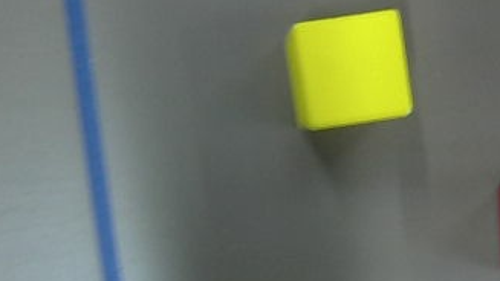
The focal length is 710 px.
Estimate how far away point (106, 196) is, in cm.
38.0
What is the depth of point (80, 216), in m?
0.380
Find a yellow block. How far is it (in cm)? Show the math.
Pixel: (346, 61)
Opposite edges: (341, 17), (356, 122)
Size in pixels = sqrt((356 - 341)**2 + (122 - 17)**2) = 106 px
Physical size ~ 4.9 cm
Distance from the camera = focal length * physical size / size in pixels = 710 * 4.9 / 106 = 32.8 cm
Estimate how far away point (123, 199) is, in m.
0.381
